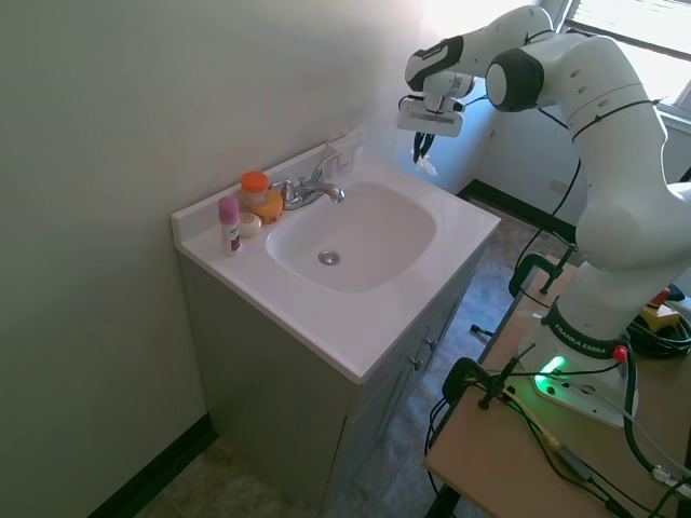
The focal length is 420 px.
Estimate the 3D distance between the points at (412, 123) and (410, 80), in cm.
17.7
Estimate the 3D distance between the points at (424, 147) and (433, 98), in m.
0.154
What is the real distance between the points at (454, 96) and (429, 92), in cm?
7.1
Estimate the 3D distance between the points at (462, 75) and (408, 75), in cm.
13.4
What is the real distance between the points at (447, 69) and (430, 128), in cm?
29.7
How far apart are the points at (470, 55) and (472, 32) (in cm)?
4.7
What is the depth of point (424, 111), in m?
1.215
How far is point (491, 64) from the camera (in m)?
0.862
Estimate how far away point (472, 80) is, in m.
1.066
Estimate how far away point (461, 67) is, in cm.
92.0
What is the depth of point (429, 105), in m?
1.189
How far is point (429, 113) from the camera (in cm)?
122.1
